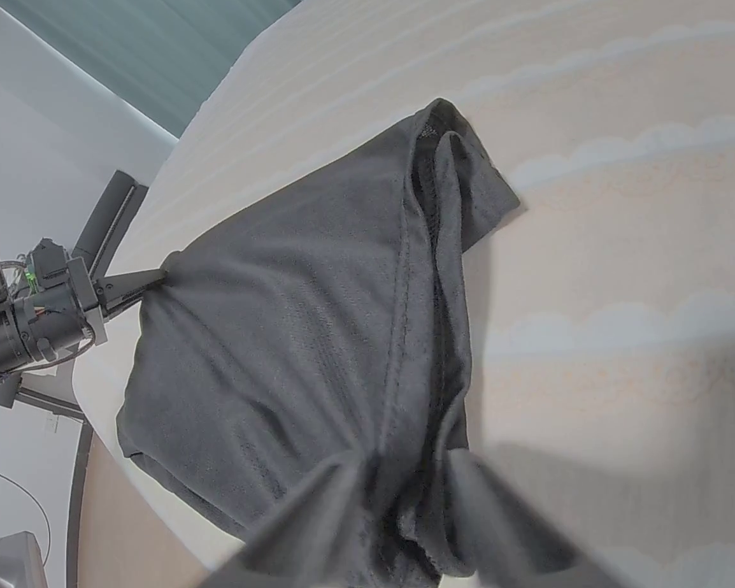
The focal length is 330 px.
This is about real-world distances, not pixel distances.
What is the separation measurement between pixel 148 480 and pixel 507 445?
280mm

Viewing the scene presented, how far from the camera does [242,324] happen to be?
215 mm

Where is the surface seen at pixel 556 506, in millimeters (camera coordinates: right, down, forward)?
(56, 65, 80)

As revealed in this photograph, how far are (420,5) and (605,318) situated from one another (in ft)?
1.270

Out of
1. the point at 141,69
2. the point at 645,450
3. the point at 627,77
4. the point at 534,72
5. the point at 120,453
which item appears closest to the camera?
the point at 645,450

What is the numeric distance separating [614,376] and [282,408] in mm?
153

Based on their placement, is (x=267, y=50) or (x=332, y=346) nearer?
(x=332, y=346)

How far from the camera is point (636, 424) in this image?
0.075 metres

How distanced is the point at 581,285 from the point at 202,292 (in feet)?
0.878

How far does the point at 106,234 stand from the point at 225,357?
91.19 inches

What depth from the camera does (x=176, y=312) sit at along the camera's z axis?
0.900ft

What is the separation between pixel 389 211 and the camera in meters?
0.174

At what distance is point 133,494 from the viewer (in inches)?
9.24

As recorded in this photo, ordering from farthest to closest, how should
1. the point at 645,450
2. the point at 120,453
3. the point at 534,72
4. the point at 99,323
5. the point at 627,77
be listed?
the point at 120,453
the point at 99,323
the point at 534,72
the point at 627,77
the point at 645,450

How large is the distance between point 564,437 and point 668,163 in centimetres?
11.1

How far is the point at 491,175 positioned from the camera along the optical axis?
5.39 inches

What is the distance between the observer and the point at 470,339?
130 mm

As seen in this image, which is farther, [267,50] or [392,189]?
[267,50]

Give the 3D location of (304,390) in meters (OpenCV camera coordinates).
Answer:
(-0.033, 0.049, 0.164)

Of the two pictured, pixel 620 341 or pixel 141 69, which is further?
pixel 141 69

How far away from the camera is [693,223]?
81 mm

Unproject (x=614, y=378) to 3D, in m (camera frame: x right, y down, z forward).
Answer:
(0.076, 0.027, 0.084)

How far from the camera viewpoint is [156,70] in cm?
161.4
